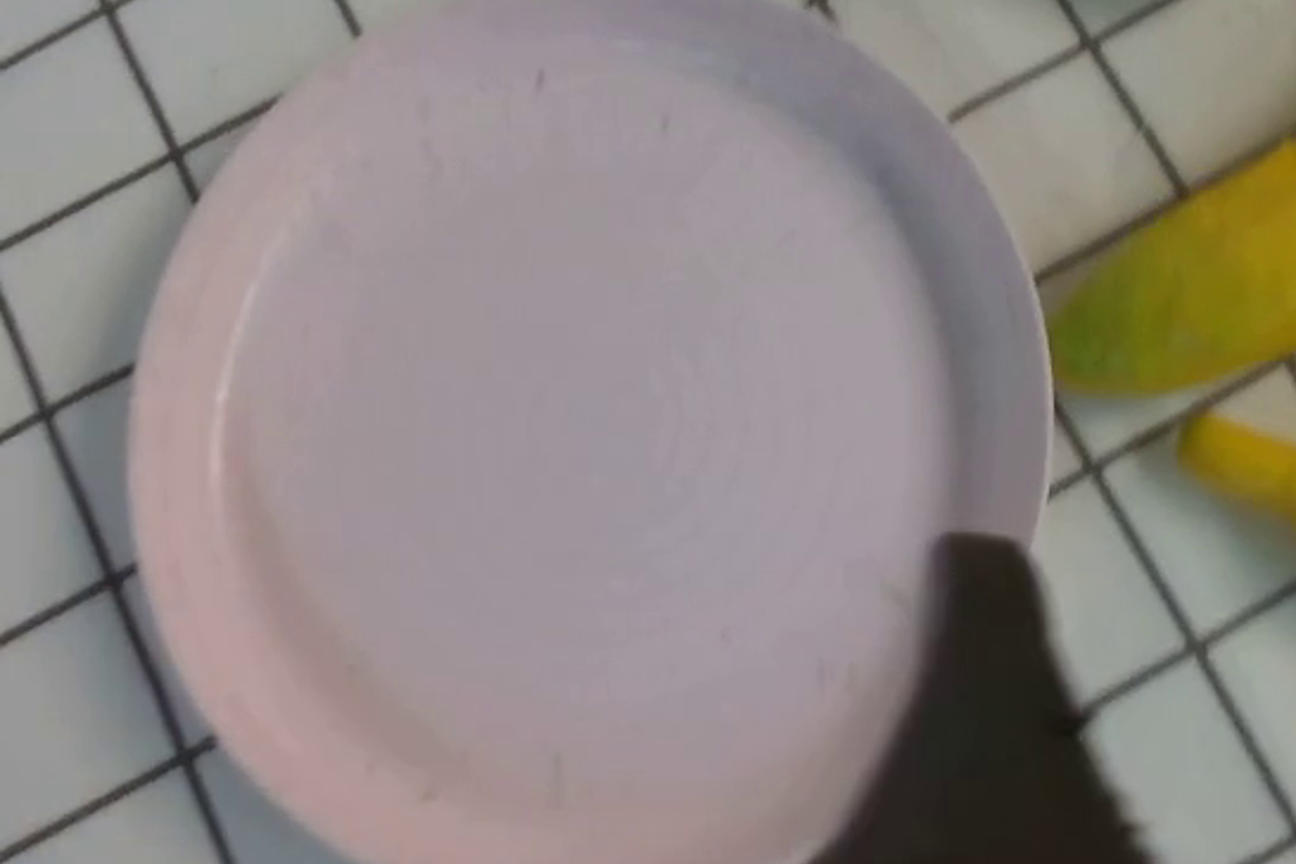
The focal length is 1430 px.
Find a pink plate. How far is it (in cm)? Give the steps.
Location: (594, 345)
Edge pixels: (313, 828), (834, 37)
Size in the image = √((834 − 313)² + (828 − 37)²) = 947 px
Actual size ≈ 19.0 cm
Distance from the camera = focal length × actual size ÷ size in the image = 1430 × 19.0 ÷ 947 = 28.7 cm
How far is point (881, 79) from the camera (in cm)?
30.1
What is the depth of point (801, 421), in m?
0.302
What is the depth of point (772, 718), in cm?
28.8
